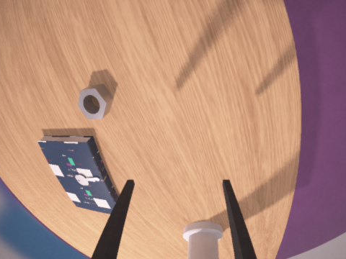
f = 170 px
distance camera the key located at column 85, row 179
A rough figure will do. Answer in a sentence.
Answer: Looking through the camera, the key located at column 85, row 179 is about 26 centimetres away.
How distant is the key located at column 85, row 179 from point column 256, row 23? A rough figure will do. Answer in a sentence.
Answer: Point column 256, row 23 and the key located at column 85, row 179 sit about 33 centimetres from each other.
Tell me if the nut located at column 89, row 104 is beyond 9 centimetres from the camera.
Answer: Yes
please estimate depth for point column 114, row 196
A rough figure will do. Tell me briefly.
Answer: The depth of point column 114, row 196 is 28 centimetres.
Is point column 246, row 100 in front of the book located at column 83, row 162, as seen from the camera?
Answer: Yes
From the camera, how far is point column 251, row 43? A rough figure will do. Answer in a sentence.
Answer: The camera sees point column 251, row 43 at a depth of 15 centimetres.
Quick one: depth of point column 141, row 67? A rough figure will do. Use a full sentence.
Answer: The camera's distance to point column 141, row 67 comes out to 18 centimetres.
